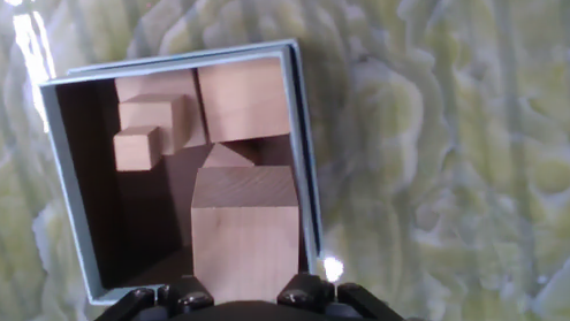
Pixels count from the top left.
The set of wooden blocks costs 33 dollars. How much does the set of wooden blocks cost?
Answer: 33 dollars
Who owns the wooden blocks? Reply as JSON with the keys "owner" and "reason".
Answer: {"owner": null, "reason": "The photo doesn't show who owns the blocks."}
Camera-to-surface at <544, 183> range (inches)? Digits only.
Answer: 14.7
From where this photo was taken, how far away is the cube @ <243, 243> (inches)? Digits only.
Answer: 6.6
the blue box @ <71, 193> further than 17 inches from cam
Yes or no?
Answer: No.
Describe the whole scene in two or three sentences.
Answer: An open box with pale blue edges and a dark inside sits on a shiny, patterned green and whitish surface. Plain wooden blocks of different sizes are in or above the box. Black gripper parts show at the bottom edge, next to the largest-looking block.
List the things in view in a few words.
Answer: Wooden blocks, open box, patterned surface, black gripper
